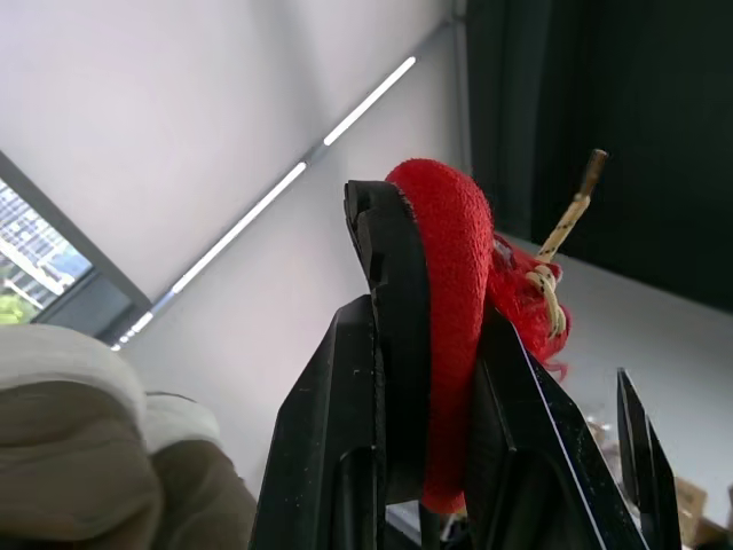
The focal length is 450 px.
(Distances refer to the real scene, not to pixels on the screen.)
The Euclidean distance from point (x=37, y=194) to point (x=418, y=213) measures 96.4cm.
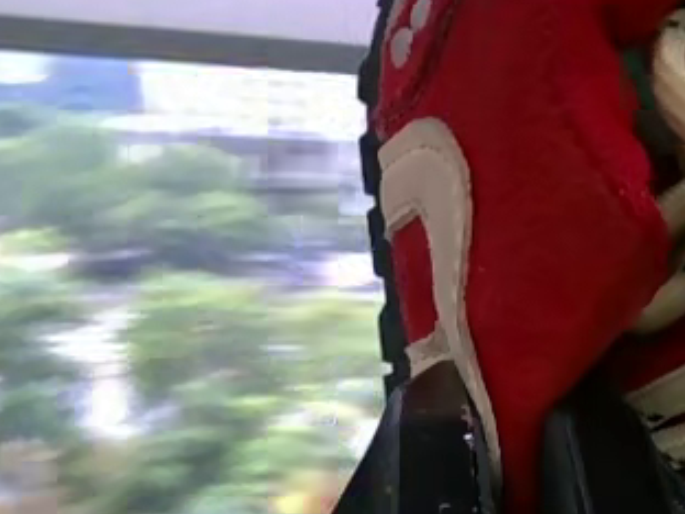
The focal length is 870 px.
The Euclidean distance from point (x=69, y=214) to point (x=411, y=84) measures 82.1cm.
